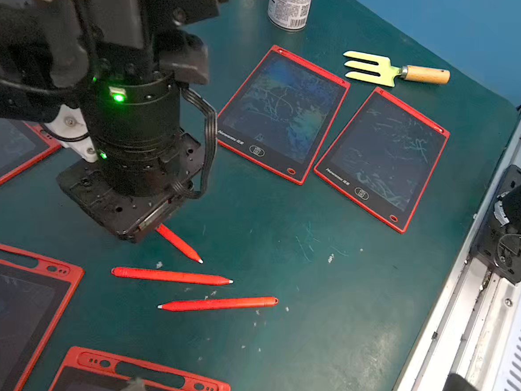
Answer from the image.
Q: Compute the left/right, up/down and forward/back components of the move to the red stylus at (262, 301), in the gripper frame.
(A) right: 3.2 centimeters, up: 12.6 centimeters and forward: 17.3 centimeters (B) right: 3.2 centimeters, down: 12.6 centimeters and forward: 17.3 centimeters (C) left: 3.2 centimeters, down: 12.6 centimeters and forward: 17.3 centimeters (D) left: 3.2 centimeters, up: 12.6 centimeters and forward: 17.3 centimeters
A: C
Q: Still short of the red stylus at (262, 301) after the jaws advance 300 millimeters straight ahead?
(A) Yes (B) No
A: B
